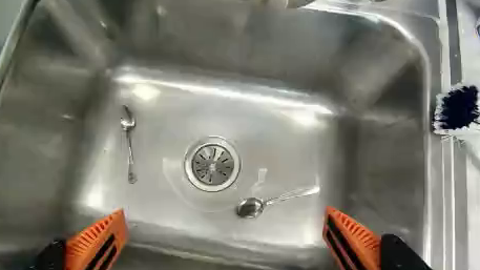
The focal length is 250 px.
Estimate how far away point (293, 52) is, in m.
0.428
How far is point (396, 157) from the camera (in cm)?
35.6
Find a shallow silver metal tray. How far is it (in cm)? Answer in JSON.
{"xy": [29, 0], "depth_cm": 31.9}
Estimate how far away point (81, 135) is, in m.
0.482
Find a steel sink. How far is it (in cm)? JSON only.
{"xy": [297, 142], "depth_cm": 51.8}
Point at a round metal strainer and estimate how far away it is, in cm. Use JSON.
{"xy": [213, 164], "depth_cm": 51.5}
